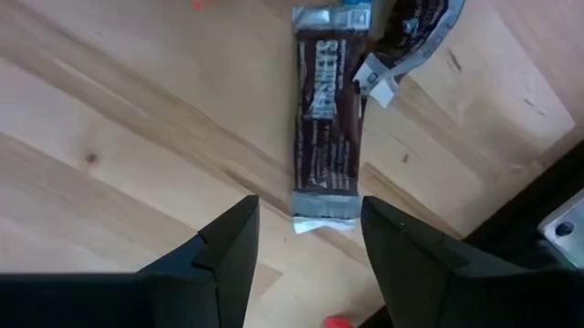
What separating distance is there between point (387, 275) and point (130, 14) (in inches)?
5.15

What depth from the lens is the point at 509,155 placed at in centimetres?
16.6

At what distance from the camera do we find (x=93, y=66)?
12.0 centimetres

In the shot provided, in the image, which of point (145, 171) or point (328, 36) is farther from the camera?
point (145, 171)

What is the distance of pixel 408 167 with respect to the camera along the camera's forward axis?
162 millimetres

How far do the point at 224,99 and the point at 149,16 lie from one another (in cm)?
4.2

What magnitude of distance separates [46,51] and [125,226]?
3.46 inches

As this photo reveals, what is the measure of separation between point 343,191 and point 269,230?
5.5 centimetres

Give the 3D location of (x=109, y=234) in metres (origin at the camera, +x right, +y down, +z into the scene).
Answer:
(-0.096, 0.038, 0.157)

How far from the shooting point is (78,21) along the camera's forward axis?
0.113 meters

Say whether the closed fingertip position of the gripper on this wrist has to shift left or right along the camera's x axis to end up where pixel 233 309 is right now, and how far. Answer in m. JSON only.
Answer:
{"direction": "left", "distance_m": 0.025}

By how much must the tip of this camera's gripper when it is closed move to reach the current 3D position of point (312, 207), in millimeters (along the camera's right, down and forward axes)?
(0, 3, 33)

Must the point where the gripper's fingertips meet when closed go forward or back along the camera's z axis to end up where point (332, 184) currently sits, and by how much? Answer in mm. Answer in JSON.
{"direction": "forward", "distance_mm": 26}

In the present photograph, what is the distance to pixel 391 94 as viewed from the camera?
130 millimetres

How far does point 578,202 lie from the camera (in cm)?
15.8

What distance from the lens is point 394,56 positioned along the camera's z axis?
114 millimetres

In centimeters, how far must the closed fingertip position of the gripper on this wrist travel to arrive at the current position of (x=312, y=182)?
2.7

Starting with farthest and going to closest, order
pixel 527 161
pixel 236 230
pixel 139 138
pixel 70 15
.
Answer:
pixel 527 161
pixel 139 138
pixel 70 15
pixel 236 230

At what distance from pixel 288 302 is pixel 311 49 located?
15.9 centimetres

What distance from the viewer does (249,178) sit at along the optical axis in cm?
15.2

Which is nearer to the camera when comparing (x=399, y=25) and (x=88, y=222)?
(x=399, y=25)

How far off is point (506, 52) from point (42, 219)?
9.52 inches

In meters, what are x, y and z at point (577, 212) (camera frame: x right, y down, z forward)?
(0.156, 0.027, 0.160)

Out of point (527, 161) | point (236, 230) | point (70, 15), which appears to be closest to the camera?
point (236, 230)

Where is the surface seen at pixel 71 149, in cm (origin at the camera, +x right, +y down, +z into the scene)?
(-10.0, -0.6, 13.5)

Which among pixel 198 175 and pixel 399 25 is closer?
pixel 399 25

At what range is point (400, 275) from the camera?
0.259 ft
